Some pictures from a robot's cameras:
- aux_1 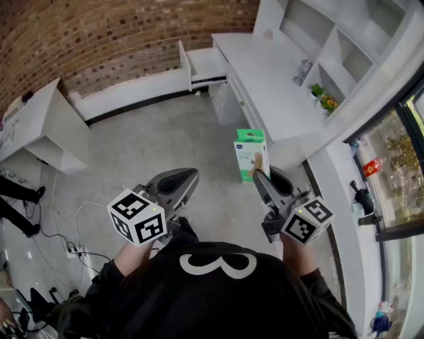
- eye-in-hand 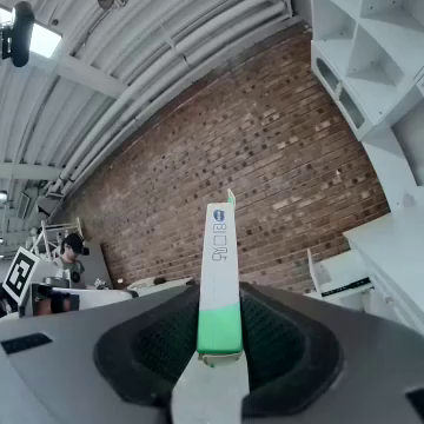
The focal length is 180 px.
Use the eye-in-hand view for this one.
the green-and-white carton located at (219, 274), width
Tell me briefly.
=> I'd say 2.3 cm.
